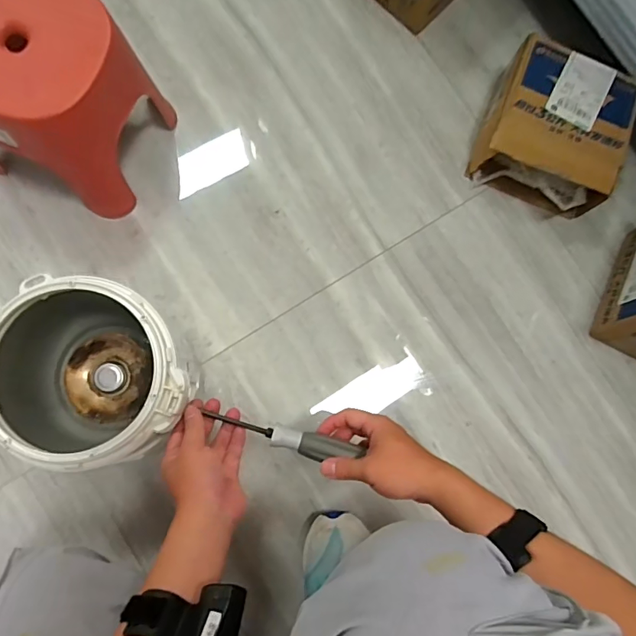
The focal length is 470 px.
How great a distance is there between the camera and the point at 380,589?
23.8 cm

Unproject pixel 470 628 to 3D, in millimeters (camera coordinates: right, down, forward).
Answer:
(74, 150, 218)

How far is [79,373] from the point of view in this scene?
59.6 centimetres

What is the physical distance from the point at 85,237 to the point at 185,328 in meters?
0.200

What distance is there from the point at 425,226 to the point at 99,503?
63.3 cm

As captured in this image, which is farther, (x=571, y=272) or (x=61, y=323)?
(x=571, y=272)

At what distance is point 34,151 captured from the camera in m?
0.590

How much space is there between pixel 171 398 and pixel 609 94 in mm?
792

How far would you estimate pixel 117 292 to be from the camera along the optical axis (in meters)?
0.518

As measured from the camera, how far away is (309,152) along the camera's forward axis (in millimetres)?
778

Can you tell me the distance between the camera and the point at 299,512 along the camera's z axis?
660mm

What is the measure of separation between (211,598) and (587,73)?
2.820 feet

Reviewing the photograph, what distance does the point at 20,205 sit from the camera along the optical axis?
70.8 centimetres

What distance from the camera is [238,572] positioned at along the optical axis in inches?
24.73

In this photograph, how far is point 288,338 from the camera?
71.3 cm

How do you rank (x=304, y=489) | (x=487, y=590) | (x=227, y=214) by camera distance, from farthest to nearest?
(x=227, y=214)
(x=304, y=489)
(x=487, y=590)

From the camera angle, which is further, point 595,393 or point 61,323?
point 595,393

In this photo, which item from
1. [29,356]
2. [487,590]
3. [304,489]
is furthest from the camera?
[304,489]

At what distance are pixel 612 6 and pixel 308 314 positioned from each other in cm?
69.7

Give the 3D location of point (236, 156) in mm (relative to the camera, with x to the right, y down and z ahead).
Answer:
(-124, -243, 746)

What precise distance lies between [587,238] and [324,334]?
503 mm

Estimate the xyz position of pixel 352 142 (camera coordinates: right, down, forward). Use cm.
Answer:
(5.7, -28.4, 79.6)

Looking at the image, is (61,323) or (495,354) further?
(495,354)
